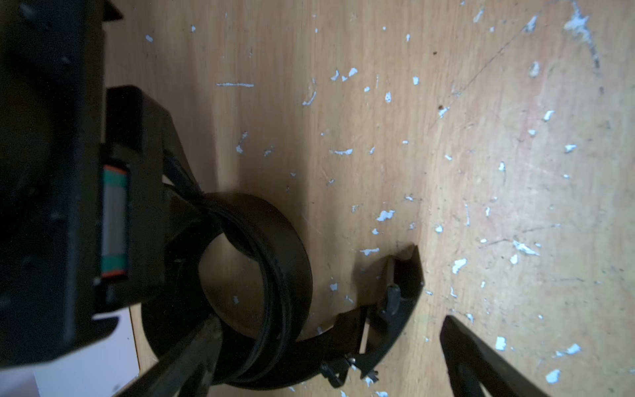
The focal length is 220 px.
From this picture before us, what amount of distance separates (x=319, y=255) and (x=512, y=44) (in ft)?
0.485

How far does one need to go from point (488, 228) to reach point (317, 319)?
12.2cm

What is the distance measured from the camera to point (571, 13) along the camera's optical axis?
98 mm

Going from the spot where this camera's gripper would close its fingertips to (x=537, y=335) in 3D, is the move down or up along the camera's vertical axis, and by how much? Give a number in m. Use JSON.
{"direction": "down", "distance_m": 0.021}

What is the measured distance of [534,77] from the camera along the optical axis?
0.346 feet

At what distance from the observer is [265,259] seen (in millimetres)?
121

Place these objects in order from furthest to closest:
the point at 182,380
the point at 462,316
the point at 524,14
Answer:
the point at 462,316 → the point at 524,14 → the point at 182,380

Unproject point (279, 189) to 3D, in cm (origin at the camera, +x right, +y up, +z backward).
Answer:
(-2.8, 0.6, -15.4)

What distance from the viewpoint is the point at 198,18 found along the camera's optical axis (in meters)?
0.151

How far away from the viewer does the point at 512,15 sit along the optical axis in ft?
0.341

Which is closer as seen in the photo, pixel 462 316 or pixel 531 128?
pixel 531 128

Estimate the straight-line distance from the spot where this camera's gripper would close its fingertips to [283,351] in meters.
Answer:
0.026

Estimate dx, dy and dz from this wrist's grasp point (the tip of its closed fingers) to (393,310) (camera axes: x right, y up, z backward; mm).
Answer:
(37, -3, -17)

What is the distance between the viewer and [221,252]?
17.7 centimetres

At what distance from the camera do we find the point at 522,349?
4.95 inches

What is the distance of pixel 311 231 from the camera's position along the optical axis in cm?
15.2

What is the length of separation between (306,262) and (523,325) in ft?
0.420

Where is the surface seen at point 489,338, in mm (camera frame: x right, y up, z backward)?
(99, -77, -130)

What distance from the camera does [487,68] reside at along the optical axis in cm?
11.0

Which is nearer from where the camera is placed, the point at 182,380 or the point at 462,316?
the point at 182,380

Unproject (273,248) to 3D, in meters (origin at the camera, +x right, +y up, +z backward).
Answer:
(-0.026, -0.026, -0.122)

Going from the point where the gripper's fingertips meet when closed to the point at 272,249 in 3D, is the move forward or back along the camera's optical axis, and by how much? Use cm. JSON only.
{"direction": "forward", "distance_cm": 2.7}

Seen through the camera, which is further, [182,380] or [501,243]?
[501,243]

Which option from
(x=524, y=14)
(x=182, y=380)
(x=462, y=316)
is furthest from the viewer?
(x=462, y=316)

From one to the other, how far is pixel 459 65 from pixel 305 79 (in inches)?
3.31

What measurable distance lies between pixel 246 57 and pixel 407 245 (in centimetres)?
15.3

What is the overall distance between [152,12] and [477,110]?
0.737 feet
